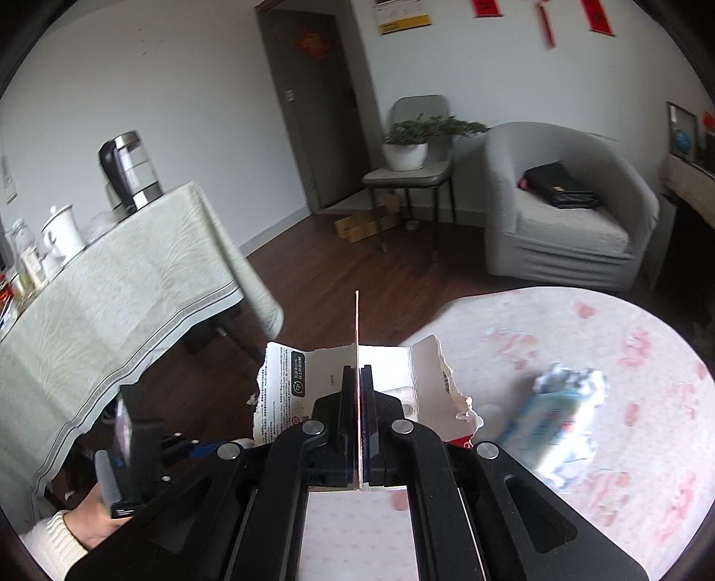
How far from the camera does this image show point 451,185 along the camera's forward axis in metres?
1.375

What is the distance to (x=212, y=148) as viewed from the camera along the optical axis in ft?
4.858

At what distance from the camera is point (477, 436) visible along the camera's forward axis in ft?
0.603

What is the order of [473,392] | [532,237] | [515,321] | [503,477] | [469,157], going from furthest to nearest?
[469,157]
[532,237]
[515,321]
[473,392]
[503,477]

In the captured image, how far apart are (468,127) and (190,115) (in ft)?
5.582

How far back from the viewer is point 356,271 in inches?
56.41

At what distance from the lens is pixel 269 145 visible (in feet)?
6.009

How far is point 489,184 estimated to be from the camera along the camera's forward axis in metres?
0.781

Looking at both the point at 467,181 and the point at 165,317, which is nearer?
the point at 165,317

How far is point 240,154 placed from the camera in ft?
5.472

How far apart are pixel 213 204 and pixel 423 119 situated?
56.89 inches

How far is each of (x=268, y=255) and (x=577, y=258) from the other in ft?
5.942

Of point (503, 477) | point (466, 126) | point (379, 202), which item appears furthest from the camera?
point (379, 202)

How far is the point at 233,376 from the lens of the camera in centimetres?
101.0

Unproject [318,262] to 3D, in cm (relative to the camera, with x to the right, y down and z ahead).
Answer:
(-22.5, -23.3, 160.5)

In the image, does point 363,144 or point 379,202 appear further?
point 363,144

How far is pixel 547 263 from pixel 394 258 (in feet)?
2.644

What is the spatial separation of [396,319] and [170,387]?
1.077m

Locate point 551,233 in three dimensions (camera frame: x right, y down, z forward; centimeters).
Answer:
(66.9, -23.4, 75.2)

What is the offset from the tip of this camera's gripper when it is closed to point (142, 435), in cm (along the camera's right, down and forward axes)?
(-16.6, 6.7, 1.4)

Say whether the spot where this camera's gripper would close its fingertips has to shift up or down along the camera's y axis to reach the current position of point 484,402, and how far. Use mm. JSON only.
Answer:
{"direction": "down", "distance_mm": 51}

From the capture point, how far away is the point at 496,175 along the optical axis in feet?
2.389

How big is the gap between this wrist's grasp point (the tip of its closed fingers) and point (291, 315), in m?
1.158

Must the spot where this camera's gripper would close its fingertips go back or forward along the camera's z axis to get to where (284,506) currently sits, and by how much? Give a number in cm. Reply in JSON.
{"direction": "back", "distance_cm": 8.1}

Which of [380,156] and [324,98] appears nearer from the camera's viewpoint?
[324,98]

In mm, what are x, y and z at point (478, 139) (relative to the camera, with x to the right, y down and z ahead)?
(657, -872, 1186)

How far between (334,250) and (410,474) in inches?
65.41
